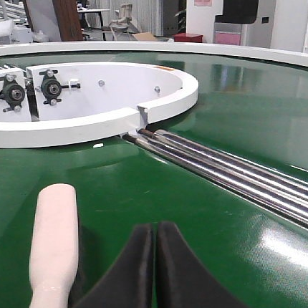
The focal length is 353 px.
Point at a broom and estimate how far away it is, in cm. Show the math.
Position in the image: (55, 244)
Opposite edges: (29, 262), (78, 268)
Span in the image = √((78 − 29)² + (268 − 262)²) = 49 px
Physical span ≈ 3.9 cm
Depth = focal length × physical span / span in the image = 353 × 3.9 / 49 = 28.1 cm
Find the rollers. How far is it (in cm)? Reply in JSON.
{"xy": [245, 180], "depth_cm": 49.5}
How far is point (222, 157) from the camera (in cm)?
56.1
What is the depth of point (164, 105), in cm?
70.1
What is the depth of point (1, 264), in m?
0.35
